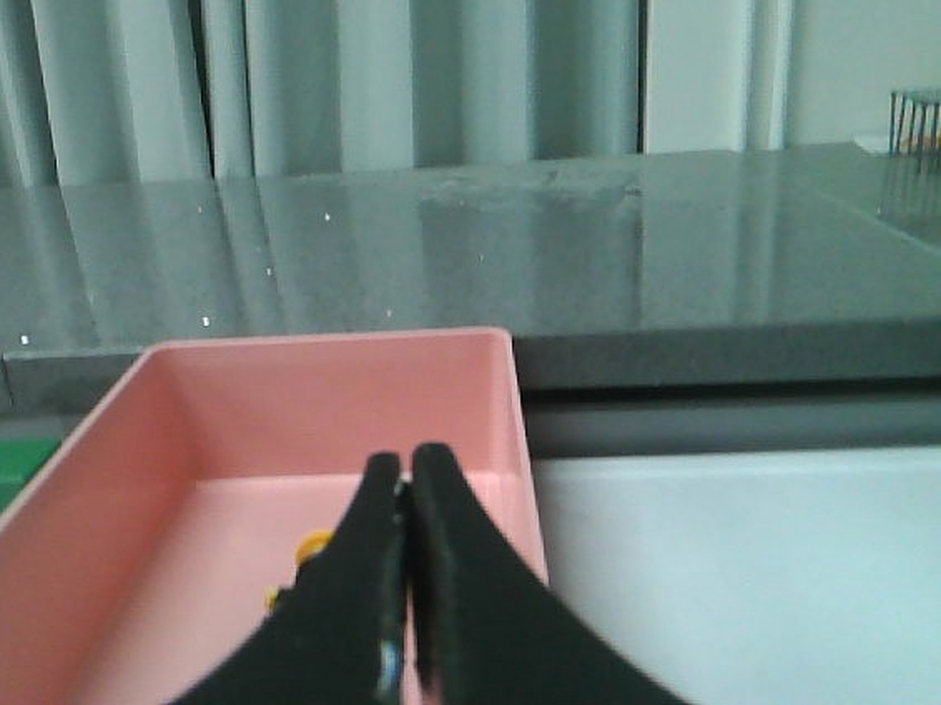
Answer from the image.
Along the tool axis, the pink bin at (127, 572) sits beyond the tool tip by 11.2 in.
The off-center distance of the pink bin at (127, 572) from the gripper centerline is 6.4 in to the left.
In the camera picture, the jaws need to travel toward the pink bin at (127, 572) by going down.
